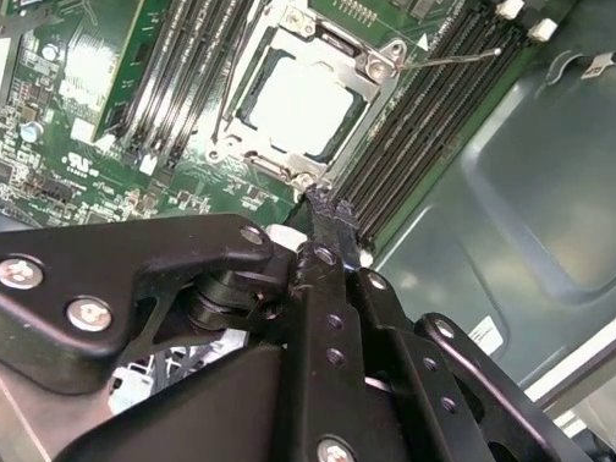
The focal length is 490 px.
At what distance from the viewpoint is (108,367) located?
67 millimetres

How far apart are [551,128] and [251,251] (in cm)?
17.6

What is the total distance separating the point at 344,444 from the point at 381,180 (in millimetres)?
226

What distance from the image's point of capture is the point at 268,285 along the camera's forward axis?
111 mm

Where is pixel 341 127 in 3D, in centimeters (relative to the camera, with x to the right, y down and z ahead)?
(1.7, -5.4, 25.6)

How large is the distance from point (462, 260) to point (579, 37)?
0.375 feet

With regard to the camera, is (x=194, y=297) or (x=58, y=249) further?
(x=194, y=297)

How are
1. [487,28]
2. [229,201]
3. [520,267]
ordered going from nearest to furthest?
[520,267]
[487,28]
[229,201]

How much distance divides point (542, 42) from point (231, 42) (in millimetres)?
146

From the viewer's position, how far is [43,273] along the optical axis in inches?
2.76

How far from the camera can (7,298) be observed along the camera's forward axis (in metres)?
0.06

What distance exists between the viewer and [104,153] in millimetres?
264

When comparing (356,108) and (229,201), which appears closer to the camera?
(356,108)

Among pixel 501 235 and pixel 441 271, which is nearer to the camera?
pixel 501 235

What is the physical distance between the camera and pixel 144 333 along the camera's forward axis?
0.09 meters

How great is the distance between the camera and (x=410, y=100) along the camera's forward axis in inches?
10.04

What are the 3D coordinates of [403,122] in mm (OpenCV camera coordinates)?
(51, -57, 263)

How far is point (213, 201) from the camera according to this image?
28.3 cm

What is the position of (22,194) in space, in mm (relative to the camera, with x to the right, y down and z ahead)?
(-166, -21, 274)

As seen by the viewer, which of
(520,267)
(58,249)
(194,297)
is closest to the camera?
(58,249)

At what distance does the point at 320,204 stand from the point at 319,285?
5.2cm

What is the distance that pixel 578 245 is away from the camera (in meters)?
0.18

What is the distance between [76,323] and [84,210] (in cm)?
24.0
